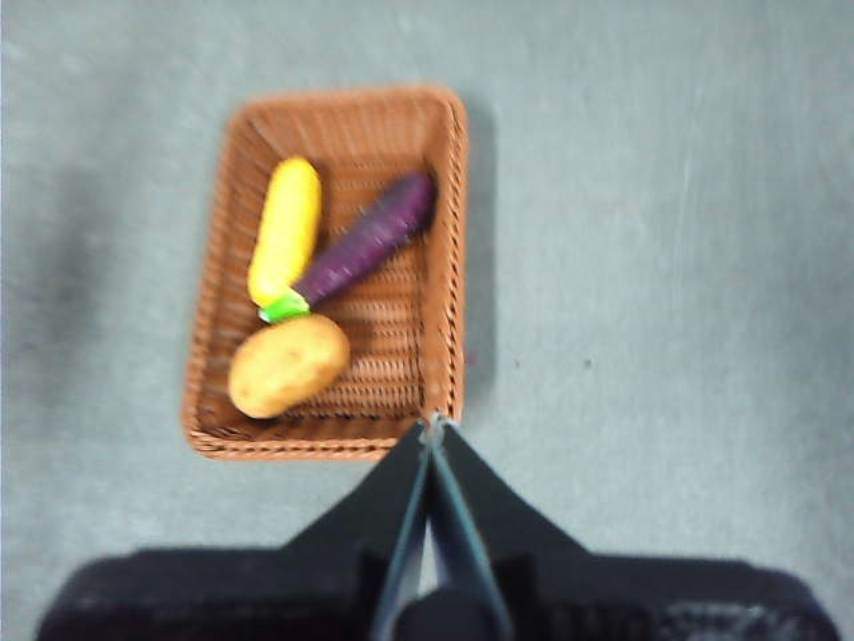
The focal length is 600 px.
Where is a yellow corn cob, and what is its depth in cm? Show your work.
Position in the image: (286, 230)
Edges: (259, 228), (316, 241)
Apparent span = sqrt((316 - 259)^2 + (241 - 228)^2) = 58 px
Actual span: about 4.6 cm
Distance = focal length * actual span / apparent span = 600 * 4.6 / 58 = 47.6 cm
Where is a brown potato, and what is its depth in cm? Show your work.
Position in the image: (288, 365)
Edges: (228, 393), (345, 334)
Apparent span = sqrt((345 - 228)^2 + (393 - 334)^2) = 131 px
Actual span: about 9.0 cm
Distance = focal length * actual span / apparent span = 600 * 9.0 / 131 = 41.2 cm
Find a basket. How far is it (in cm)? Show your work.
Position in the image: (447, 294)
Edges: (203, 270), (461, 274)
Apparent span = sqrt((461 - 203)^2 + (274 - 270)^2) = 258 px
Actual span: about 19.1 cm
Distance = focal length * actual span / apparent span = 600 * 19.1 / 258 = 44.4 cm
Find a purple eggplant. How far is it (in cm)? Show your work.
Position in the image: (363, 246)
Edges: (289, 317), (433, 181)
Apparent span = sqrt((433 - 289)^2 + (317 - 181)^2) = 198 px
Actual span: about 15.5 cm
Distance = focal length * actual span / apparent span = 600 * 15.5 / 198 = 47.0 cm
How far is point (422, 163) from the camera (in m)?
0.517
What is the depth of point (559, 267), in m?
0.482
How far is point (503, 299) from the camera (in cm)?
47.8
